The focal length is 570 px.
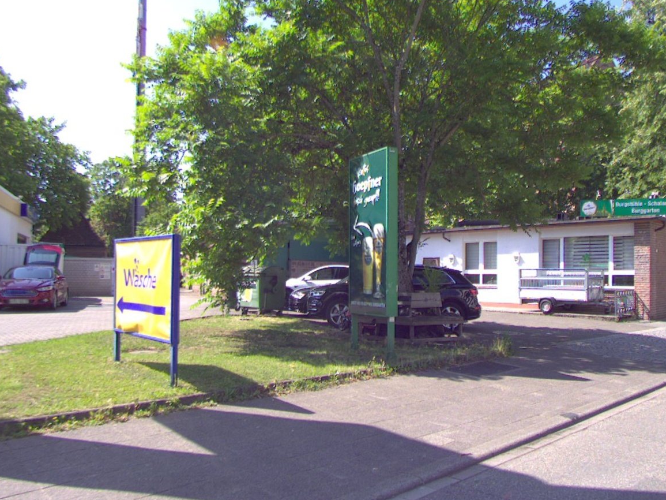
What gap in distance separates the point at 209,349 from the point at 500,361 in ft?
15.7

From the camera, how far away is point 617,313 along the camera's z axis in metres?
19.0

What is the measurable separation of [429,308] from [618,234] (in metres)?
11.8

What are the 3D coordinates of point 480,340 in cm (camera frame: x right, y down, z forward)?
(316, 188, 1229)

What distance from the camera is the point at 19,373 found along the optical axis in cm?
676

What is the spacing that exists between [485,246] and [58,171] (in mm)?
31217

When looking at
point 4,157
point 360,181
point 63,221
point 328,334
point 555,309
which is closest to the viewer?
point 360,181

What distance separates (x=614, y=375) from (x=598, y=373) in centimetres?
22

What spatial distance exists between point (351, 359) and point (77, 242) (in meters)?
40.5

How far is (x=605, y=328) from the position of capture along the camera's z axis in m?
15.8

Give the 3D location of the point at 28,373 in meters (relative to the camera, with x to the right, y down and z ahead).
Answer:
(-3.66, 1.43, 6.81)

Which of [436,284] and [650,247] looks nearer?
[436,284]

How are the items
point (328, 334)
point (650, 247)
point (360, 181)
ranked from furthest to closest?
point (650, 247)
point (328, 334)
point (360, 181)

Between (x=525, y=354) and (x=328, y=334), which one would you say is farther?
(x=328, y=334)

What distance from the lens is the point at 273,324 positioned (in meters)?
13.5

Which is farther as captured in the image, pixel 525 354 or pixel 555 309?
pixel 555 309

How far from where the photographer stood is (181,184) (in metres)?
9.18

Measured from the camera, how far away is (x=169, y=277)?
258 inches

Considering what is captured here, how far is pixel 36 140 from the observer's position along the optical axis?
41946 millimetres

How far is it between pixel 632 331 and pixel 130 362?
43.4 ft

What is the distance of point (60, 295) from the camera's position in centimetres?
1990

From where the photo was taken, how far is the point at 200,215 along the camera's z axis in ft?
29.2

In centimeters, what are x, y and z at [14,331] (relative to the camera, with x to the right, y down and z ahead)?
(-696, 171, 1238)
